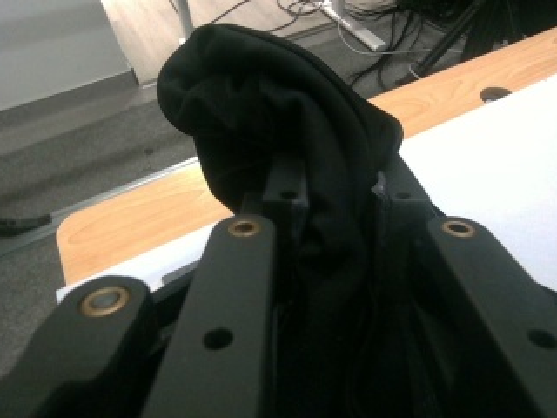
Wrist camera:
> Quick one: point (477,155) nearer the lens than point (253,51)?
no
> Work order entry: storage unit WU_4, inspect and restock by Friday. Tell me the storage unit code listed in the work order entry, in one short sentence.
The storage unit code is WU_4.
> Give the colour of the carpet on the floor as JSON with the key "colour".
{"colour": "grey"}
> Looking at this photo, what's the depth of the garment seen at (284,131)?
108 mm
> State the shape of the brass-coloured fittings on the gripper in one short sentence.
They are round rings.
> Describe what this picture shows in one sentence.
A dark robotic gripper is at a bunched-up piece of black fabric above a wooden table with a white surface on it, with grey carpet and cables in the background.
